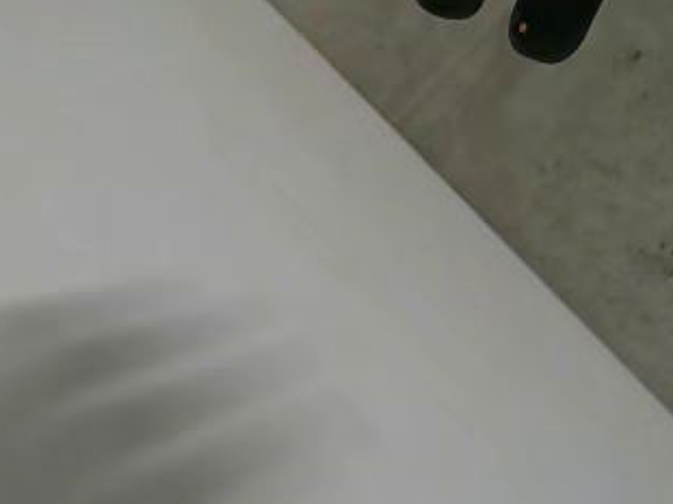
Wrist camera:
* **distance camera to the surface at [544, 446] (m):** 0.437
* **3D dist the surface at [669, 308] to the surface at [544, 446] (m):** 0.228
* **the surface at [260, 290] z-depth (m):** 0.362
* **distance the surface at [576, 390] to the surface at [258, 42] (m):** 0.320
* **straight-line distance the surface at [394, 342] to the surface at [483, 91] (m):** 0.312
